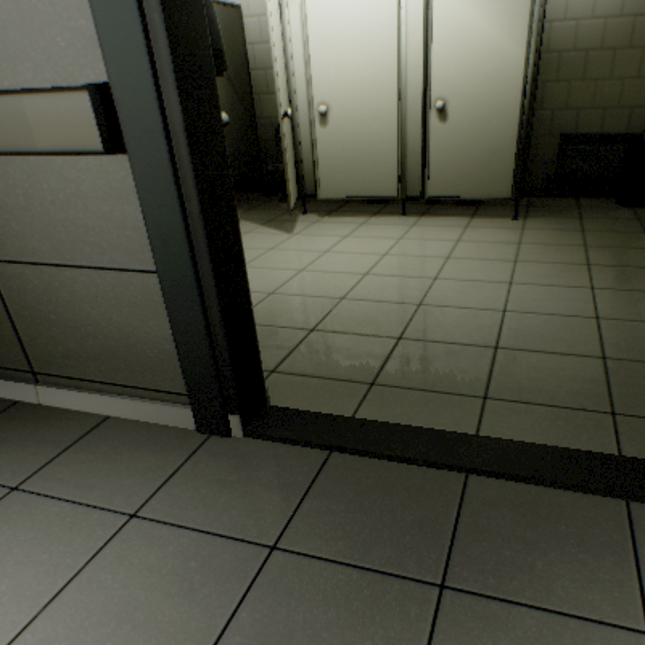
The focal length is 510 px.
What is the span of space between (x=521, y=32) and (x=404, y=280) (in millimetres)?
2450

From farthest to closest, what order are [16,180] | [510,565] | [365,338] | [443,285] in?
[443,285] → [365,338] → [16,180] → [510,565]

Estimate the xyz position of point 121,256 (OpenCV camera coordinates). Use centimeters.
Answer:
(-68, -21, 189)

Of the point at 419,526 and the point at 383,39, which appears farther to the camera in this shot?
the point at 383,39

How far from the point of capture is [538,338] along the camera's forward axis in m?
2.60

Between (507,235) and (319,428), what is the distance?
10.5ft

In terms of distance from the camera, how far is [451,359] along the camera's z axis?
246cm

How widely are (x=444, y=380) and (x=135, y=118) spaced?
1.52 meters

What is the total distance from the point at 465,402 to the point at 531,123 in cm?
448

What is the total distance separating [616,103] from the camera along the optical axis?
209 inches

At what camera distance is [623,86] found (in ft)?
17.2

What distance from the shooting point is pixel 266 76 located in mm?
6602

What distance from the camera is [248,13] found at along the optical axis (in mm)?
6419

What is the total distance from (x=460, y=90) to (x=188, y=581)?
461 centimetres

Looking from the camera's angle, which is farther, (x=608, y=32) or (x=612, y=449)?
(x=608, y=32)

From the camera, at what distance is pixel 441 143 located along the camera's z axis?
497 centimetres

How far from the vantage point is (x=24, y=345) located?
2.27m

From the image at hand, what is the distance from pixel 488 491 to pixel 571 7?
538 cm

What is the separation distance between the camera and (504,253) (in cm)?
400

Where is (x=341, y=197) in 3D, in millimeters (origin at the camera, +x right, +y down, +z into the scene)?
(223, -1214, 5417)

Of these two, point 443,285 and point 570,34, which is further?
point 570,34

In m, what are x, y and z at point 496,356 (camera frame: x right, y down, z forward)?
(0.86, 0.18, 2.45)

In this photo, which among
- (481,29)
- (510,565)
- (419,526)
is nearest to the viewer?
(510,565)
